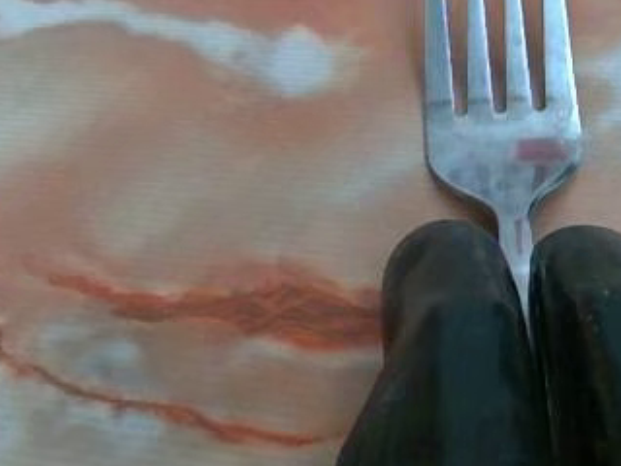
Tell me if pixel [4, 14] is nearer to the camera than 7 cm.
no
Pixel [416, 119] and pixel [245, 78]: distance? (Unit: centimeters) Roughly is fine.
approx 3 cm
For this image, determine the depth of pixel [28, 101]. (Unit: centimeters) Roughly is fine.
About 15 cm.
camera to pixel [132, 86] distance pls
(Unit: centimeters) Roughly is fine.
15 cm, roughly.
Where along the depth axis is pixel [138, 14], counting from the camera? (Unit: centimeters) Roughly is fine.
About 16 cm.
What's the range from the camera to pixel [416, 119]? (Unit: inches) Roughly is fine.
5 in, roughly.
